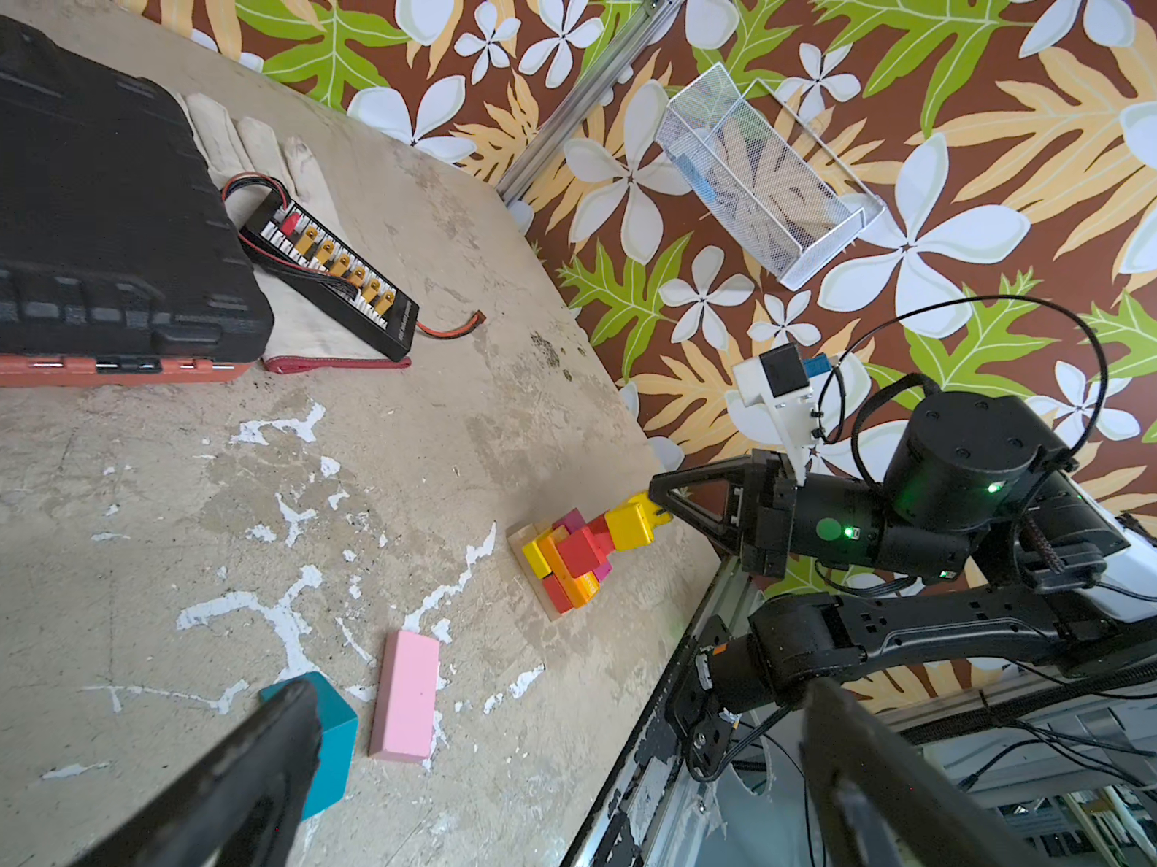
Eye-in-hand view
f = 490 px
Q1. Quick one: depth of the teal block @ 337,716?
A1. approx. 23.4 centimetres

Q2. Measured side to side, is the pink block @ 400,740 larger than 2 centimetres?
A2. yes

